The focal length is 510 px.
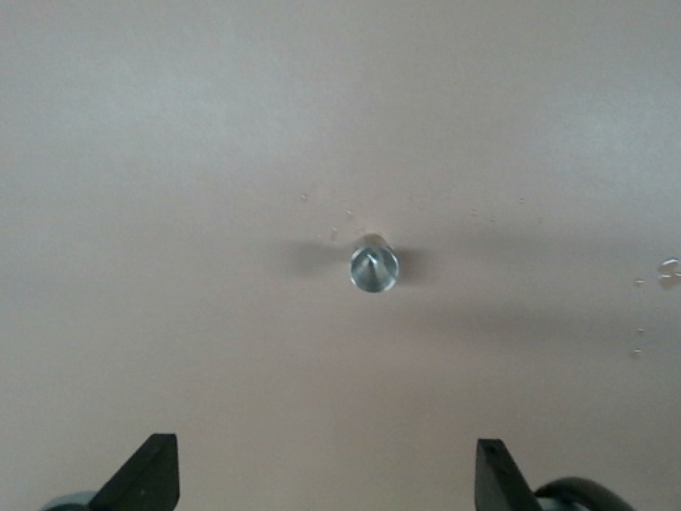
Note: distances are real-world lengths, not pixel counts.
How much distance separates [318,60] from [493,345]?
400 millimetres

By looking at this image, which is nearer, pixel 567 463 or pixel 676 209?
pixel 676 209

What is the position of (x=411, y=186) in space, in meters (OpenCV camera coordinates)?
(0.083, -0.081, 0.596)

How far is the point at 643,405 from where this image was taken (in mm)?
632

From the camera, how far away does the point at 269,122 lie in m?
0.59

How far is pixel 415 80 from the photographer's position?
575 millimetres

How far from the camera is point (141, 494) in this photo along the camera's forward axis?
12.7 cm

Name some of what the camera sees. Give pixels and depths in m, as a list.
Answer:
- jigger [373, 267]: 0.521 m

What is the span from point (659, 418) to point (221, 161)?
643 mm

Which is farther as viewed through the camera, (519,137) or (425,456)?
(425,456)

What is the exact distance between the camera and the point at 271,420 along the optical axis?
655 millimetres

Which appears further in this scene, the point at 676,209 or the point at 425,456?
the point at 425,456

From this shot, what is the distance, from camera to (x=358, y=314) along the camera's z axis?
2.051 ft

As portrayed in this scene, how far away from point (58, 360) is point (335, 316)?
36.0 centimetres

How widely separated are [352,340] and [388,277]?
0.15 meters

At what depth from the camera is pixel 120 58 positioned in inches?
23.03

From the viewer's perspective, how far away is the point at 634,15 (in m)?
0.55

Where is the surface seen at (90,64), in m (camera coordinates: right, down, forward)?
(-0.282, -0.216, 0.587)
